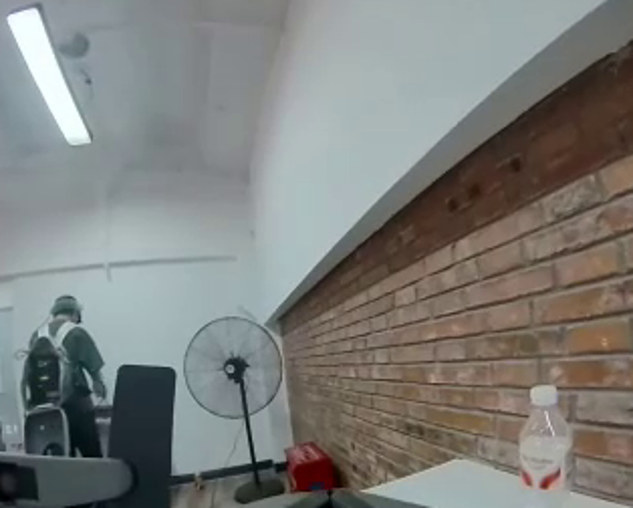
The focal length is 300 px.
Query: Estimate the camera's range to the surface at (97, 226). Use feet.
Result: 9.4 feet
Query: If you measured straight from the surface at (248, 130) to the surface at (373, 369) with a ruler, what would you get? Use feet.
Result: 8.7 feet
Query: how far away is the surface at (319, 222) from the camera in this shot
Use feet.
Result: 4.1 feet
Query: Report the depth value at the surface at (386, 452). Use feet.
Result: 3.1 feet
